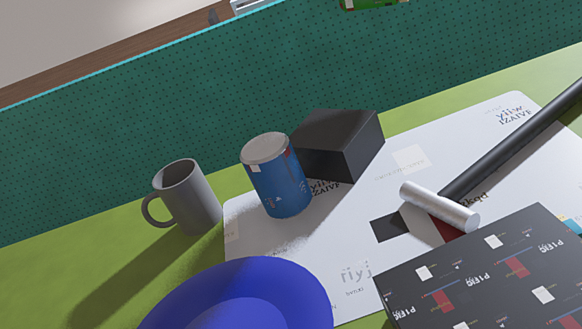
### Where along the depth axis is the hammer located at [487, 166], counting from the camera? Answer in m. Roughly is fine.
around 0.65 meters

### distance the mug located at [184, 198] and the can located at [276, 175]
Answer in m. Roughly is fine.
around 0.15 meters

### How far does the mug located at [184, 198] lie from the point of view of this shot? Answer in m. Roughly is fine.
around 0.75 meters

### Let me know the depth of the can located at [276, 175]. Answer in m. Roughly is fine.
around 0.70 meters

